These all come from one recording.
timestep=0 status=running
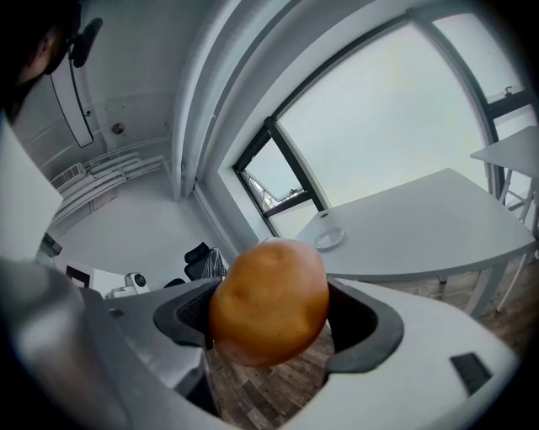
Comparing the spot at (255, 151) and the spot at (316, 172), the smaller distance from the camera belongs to the spot at (316, 172).
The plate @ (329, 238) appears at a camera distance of 52.2 centimetres.
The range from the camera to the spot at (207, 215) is 209.0 centimetres.
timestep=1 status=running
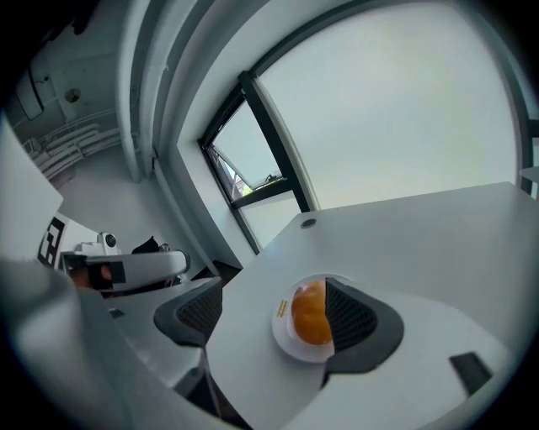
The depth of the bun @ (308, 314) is 12.8 centimetres.
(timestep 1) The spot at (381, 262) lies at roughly 18.7 centimetres from the camera.
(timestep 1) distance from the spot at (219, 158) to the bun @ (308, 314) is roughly 158.8 centimetres
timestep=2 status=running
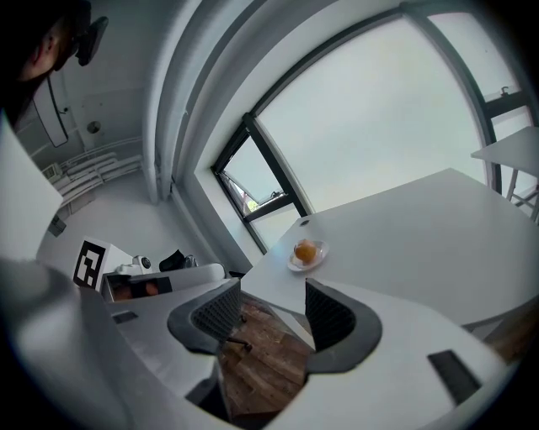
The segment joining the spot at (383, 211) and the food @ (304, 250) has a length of 32.8 centimetres.
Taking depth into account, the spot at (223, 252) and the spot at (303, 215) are 165.7 centimetres apart.
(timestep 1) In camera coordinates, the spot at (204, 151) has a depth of 126.4 centimetres.
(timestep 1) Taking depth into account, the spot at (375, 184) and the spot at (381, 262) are 64.1 centimetres apart.
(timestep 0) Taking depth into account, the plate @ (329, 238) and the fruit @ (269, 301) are 52.8 centimetres apart.
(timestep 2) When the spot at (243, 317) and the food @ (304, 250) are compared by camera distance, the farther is the spot at (243, 317).
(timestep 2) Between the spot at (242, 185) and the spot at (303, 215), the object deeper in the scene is the spot at (242, 185).
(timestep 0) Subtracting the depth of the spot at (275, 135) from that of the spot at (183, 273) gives 71.8 centimetres.
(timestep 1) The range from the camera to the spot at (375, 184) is 60.8 centimetres.
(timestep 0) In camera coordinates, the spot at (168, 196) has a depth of 201.8 centimetres.
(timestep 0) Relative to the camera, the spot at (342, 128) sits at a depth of 83.4 centimetres.
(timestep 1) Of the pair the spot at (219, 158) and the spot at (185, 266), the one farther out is the spot at (219, 158).
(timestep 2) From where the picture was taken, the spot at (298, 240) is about 57.3 centimetres away.
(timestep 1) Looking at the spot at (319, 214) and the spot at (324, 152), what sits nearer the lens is the spot at (319, 214).
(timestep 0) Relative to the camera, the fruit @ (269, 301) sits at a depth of 6.4 centimetres.
